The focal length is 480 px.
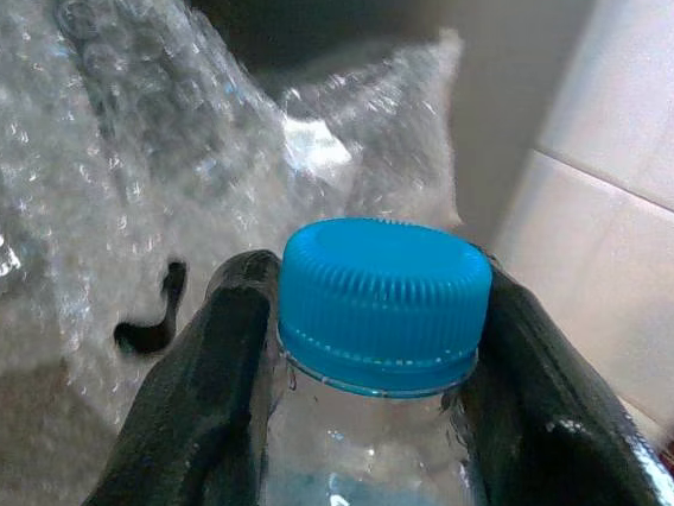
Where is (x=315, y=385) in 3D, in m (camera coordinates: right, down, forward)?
(-0.003, 0.019, 0.071)

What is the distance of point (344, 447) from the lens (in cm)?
7.6

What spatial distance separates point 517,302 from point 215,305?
0.046 meters

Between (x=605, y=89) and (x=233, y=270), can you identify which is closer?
(x=233, y=270)

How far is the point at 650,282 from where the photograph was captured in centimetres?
54.3

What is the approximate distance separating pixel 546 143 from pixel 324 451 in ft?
1.647

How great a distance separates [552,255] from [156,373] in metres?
0.628

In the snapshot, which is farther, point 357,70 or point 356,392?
point 357,70

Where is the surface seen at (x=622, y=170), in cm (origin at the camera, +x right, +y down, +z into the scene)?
(31.9, -9.3, 54.0)

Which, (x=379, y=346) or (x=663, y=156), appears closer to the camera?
(x=379, y=346)

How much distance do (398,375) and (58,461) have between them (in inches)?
8.08

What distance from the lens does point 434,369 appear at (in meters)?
0.065

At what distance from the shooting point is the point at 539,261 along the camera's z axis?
631mm

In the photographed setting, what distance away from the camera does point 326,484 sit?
0.079 meters

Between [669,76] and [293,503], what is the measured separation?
0.578m

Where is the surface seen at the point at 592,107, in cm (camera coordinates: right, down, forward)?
(29.1, -16.6, 54.6)

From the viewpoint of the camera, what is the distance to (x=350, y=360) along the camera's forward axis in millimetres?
64

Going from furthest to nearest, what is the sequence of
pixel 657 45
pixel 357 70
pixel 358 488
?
pixel 657 45, pixel 357 70, pixel 358 488

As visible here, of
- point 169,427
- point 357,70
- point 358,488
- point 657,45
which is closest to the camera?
point 169,427

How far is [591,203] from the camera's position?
57.1 centimetres

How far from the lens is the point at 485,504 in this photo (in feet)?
0.247

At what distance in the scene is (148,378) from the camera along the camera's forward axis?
0.065m
